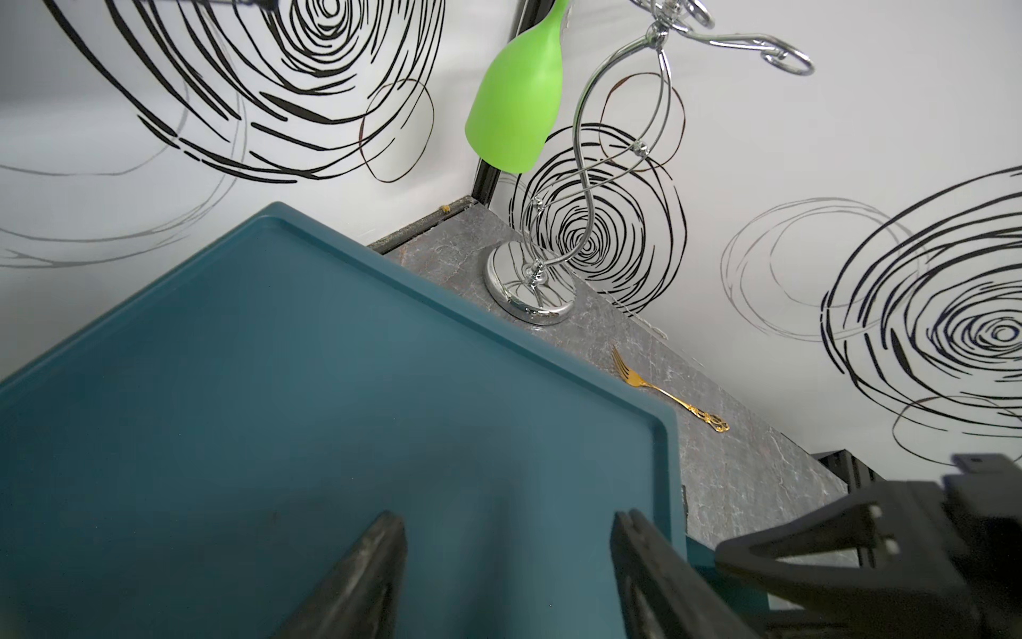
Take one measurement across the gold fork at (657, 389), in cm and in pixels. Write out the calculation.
Real span ≈ 17.4 cm
Endpoints: (614, 360), (720, 432)
Span in pixels = √((720 - 614)² + (432 - 360)²) = 128 px
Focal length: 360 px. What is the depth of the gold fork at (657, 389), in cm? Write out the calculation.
Depth = focal length · real span / span in pixels = 360 · 17.4 / 128 = 48.9 cm
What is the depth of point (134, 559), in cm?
8.9
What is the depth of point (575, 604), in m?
0.11
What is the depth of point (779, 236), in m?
0.48
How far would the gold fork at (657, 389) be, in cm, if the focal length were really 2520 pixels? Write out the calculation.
Depth = focal length · real span / span in pixels = 2520 · 17.4 / 128 = 342.6 cm
